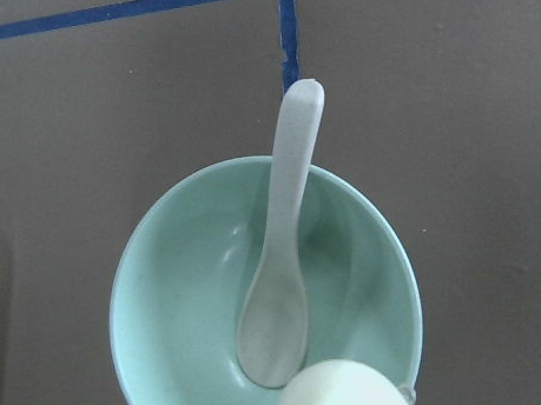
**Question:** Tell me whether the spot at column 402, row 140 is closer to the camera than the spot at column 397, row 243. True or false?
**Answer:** False

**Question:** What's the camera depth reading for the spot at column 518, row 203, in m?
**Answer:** 0.253

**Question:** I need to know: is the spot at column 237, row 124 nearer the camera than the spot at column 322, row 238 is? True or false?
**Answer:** False

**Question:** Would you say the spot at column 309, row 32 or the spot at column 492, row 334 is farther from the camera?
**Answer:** spot at column 309, row 32

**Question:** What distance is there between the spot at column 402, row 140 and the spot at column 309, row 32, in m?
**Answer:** 0.080

